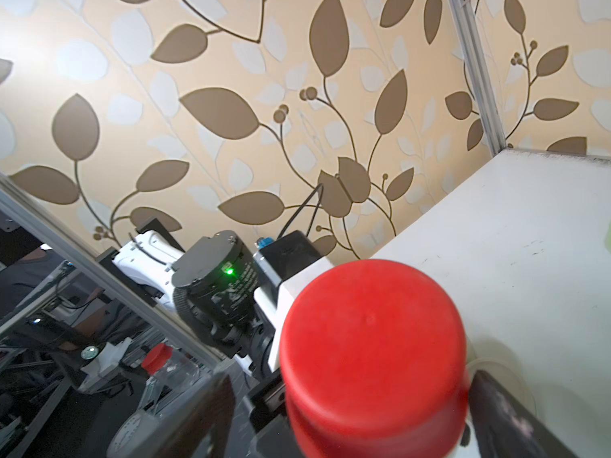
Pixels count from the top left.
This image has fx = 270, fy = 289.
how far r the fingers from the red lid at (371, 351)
1.8 cm
